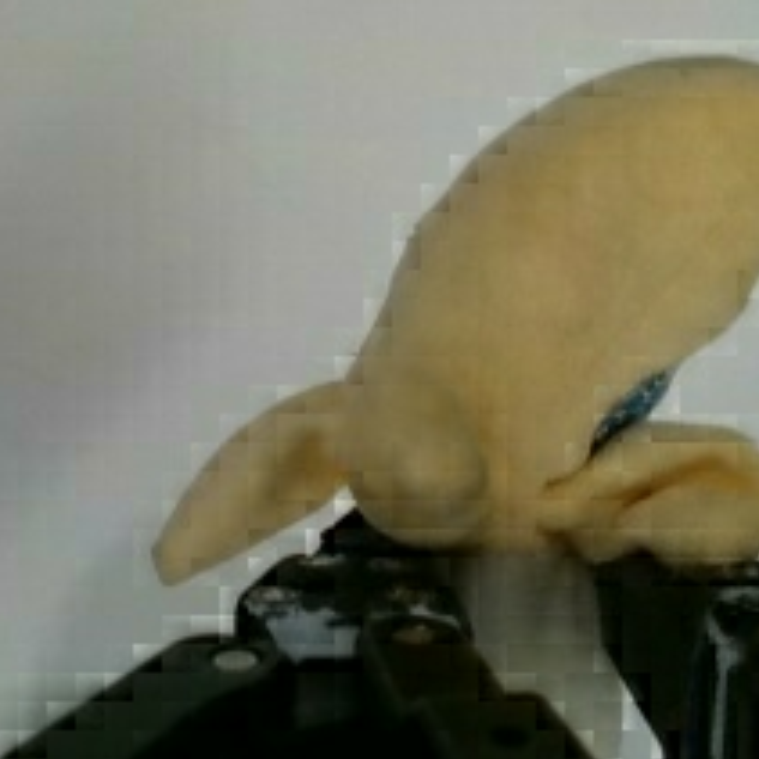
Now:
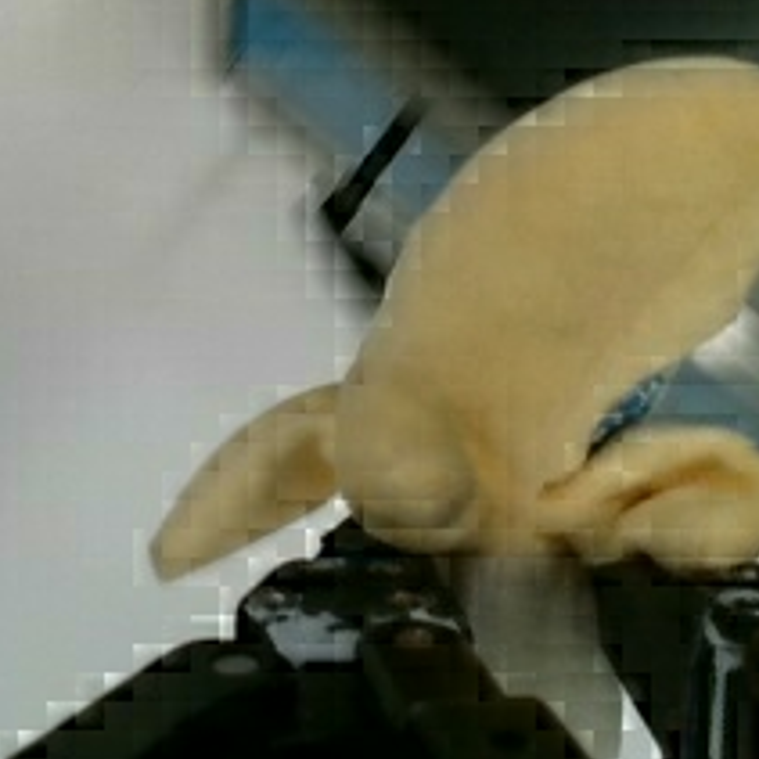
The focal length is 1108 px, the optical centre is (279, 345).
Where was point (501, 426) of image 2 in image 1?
moved
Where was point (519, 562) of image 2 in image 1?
moved
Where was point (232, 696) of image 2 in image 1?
on the gripper
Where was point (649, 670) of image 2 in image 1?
on the gripper
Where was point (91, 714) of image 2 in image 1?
on the gripper
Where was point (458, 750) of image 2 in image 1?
on the gripper
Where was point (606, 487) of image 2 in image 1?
moved
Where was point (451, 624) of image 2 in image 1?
on the gripper
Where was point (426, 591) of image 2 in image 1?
on the gripper
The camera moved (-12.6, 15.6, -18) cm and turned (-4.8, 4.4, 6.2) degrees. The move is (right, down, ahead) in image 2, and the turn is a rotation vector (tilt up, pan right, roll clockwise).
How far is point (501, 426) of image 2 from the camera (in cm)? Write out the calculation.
Same point in image 1: it moved, so can't triangulate
Depth by eye ≈ 17.1 cm
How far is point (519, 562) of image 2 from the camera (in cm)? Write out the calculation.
Same point in image 1: it moved, so can't triangulate
Depth by eye ≈ 17.2 cm
